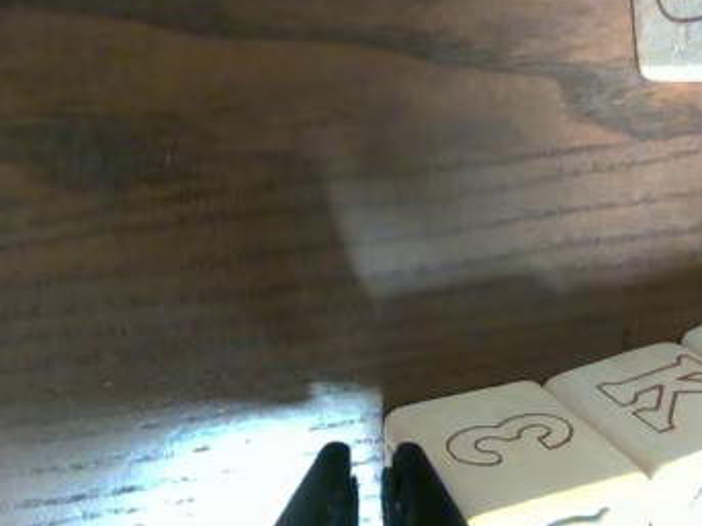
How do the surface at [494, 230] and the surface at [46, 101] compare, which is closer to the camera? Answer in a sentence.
The surface at [46, 101] is closer to the camera.
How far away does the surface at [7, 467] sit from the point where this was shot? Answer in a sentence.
The camera is 9.8 cm from the surface at [7, 467].
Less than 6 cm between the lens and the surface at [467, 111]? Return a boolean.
False
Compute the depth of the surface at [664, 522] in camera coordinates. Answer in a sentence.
The depth is 9.4 cm.
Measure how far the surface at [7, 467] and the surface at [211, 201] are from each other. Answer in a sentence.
It comes to 4.9 cm.
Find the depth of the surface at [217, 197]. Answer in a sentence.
That's 9.6 cm.
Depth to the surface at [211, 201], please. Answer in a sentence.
That's 9.6 cm.
